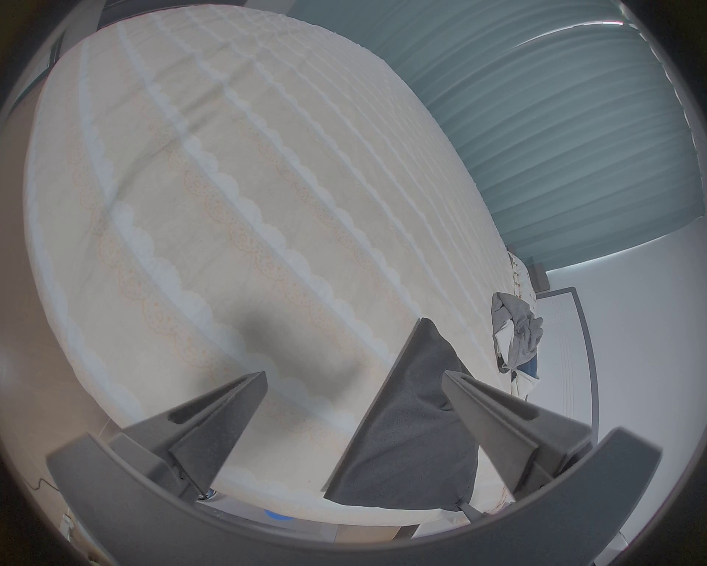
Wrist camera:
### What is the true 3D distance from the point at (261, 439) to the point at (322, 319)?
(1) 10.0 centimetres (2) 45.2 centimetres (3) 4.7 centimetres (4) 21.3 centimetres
(1) 10.0 centimetres

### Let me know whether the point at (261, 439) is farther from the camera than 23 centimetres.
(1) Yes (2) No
(2) No

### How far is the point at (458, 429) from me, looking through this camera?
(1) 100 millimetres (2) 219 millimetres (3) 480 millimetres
(2) 219 millimetres

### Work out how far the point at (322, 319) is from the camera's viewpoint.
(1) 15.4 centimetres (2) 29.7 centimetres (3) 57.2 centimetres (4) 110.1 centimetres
(1) 15.4 centimetres

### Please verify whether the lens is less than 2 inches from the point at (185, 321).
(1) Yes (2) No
(2) No

